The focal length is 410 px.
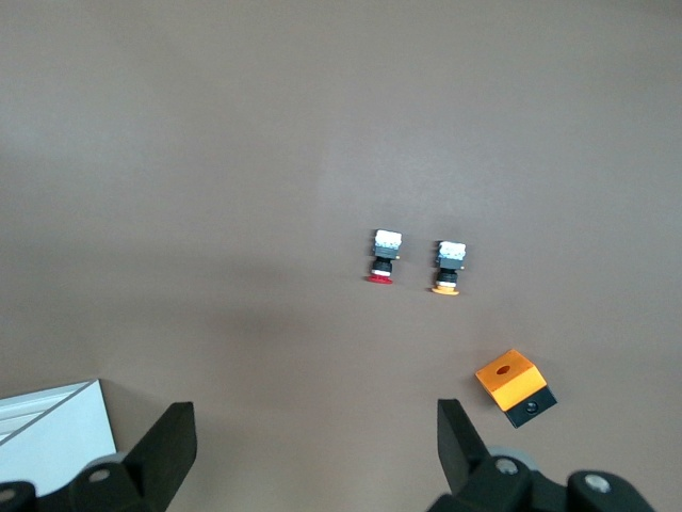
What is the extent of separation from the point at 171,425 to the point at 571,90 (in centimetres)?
67.6

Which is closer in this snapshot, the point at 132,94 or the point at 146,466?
the point at 146,466

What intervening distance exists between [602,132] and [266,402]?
65.2 cm

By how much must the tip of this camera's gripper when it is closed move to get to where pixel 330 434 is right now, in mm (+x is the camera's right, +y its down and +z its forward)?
(-9, 222, 491)

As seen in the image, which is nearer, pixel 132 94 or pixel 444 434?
pixel 444 434

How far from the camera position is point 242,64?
59.1cm

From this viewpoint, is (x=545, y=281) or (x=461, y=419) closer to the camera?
(x=461, y=419)

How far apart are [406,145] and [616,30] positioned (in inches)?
13.42

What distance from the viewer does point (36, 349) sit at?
25.00 inches

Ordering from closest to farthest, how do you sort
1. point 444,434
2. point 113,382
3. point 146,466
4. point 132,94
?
1. point 146,466
2. point 444,434
3. point 132,94
4. point 113,382

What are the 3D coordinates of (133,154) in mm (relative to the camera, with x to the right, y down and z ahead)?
(-309, -153, 604)

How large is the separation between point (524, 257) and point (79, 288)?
0.681 m

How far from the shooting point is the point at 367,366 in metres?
0.642

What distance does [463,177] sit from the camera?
611mm

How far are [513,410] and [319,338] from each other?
0.966ft

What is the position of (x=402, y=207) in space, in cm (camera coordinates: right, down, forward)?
(8.8, -7.5, 61.5)

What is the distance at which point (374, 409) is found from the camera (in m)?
0.650

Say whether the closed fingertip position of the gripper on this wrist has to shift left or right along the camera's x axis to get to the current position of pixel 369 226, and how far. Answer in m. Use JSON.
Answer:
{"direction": "right", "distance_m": 0.049}

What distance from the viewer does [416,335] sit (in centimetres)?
63.7

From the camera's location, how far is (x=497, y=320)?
2.082 feet

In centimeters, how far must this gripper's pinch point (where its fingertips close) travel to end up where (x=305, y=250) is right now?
46.5

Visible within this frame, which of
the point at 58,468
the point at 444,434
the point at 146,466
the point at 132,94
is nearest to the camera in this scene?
the point at 146,466

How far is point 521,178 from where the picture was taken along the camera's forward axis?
2.004 ft

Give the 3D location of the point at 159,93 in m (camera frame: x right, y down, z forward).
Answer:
(-0.268, -0.239, 0.595)

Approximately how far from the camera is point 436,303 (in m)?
0.631

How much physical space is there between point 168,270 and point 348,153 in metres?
0.323

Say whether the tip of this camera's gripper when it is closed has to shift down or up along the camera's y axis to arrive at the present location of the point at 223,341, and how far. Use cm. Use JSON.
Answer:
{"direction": "down", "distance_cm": 7.0}
